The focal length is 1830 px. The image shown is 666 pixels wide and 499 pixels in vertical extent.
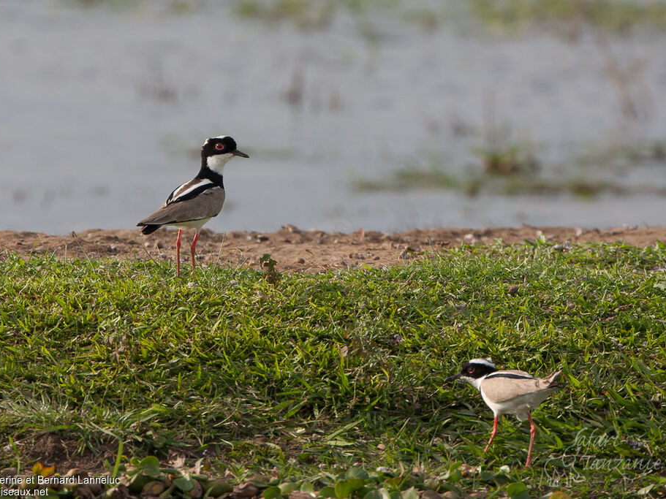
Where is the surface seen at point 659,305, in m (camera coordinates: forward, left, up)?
(11.71, -2.09, -0.36)

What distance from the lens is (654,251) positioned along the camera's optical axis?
14310 millimetres

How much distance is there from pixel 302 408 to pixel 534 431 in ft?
4.66

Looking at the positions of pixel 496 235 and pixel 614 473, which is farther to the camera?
pixel 496 235

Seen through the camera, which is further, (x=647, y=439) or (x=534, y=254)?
(x=534, y=254)

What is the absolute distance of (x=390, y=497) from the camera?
27.7 ft

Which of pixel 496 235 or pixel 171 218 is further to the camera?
pixel 496 235

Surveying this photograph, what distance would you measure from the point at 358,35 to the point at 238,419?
3616cm

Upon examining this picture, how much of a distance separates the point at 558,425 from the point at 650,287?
271 centimetres

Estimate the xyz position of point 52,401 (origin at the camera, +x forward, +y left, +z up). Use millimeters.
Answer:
(9553, 1464, -793)

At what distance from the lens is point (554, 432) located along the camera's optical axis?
32.3ft

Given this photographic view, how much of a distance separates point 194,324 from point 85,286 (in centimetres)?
125

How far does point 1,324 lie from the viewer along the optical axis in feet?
35.2

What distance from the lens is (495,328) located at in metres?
11.2

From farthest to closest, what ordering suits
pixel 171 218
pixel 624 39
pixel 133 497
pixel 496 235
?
pixel 624 39
pixel 496 235
pixel 171 218
pixel 133 497

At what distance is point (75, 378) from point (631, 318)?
3.57m

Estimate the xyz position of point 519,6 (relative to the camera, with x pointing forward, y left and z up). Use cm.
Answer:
(5054, -515, 673)

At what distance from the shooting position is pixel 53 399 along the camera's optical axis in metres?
9.63

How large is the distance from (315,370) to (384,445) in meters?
0.82

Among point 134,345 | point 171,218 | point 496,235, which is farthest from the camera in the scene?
point 496,235

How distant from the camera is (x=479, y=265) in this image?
42.9 feet

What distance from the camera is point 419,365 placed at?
1043 centimetres

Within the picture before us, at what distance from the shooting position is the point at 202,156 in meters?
13.9
